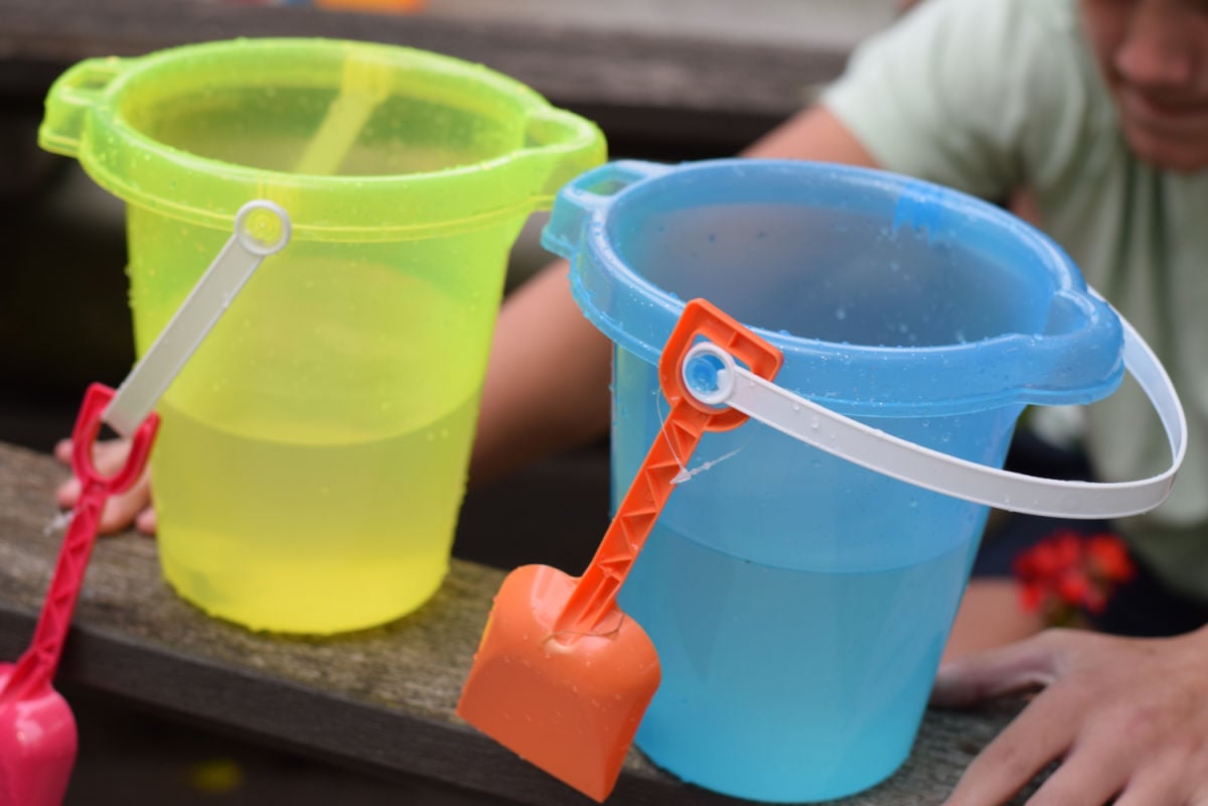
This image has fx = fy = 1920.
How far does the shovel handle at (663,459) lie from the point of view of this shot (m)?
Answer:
0.688 meters
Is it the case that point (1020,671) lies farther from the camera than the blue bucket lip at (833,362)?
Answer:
yes
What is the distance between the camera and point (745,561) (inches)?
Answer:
28.6 inches
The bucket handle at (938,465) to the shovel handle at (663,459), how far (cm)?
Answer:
9.8 centimeters
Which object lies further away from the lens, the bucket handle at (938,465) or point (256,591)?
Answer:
point (256,591)
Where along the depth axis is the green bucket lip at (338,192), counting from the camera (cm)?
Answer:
73.9 centimeters
